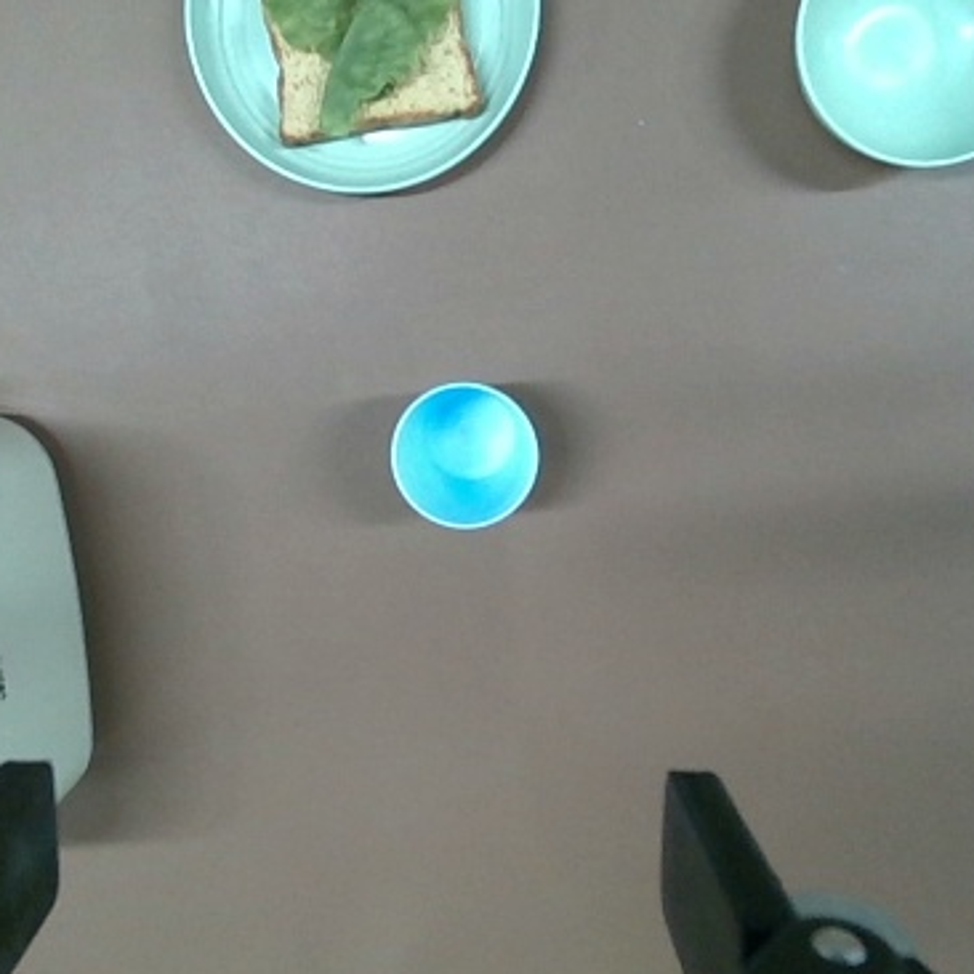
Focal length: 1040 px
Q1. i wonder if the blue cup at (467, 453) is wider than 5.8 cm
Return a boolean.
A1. true

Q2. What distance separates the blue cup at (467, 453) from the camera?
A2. ~0.617 m

